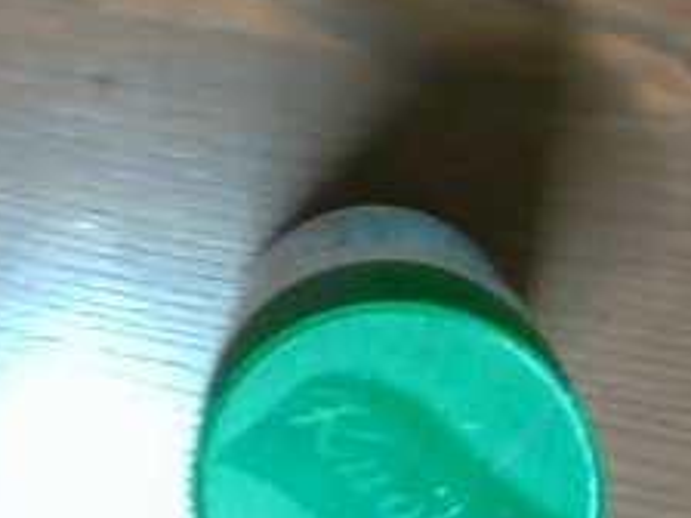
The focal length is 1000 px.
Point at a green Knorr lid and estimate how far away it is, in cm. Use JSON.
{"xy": [396, 457], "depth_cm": 15.6}
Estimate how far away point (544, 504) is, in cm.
15.4
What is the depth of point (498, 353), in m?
0.151
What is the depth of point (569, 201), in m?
0.230
